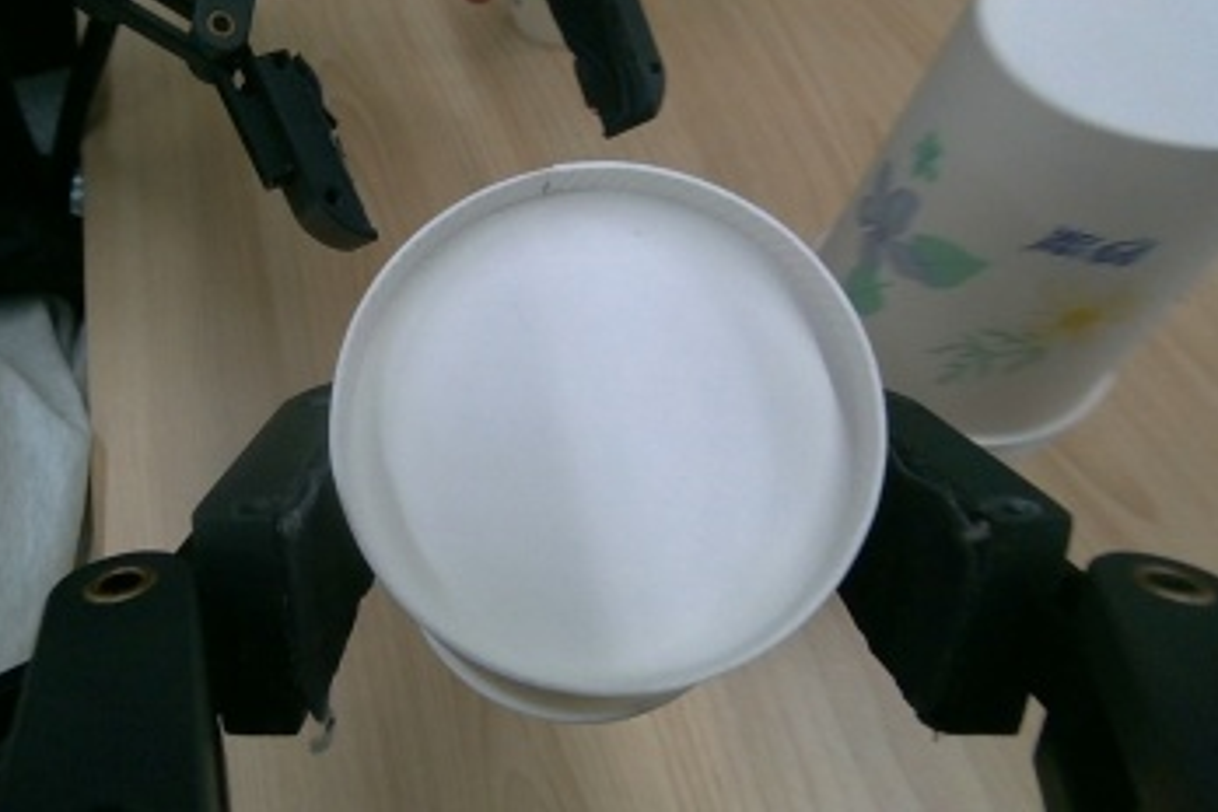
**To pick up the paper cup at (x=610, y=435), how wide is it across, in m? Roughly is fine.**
About 0.05m

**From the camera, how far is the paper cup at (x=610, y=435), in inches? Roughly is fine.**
About 3in

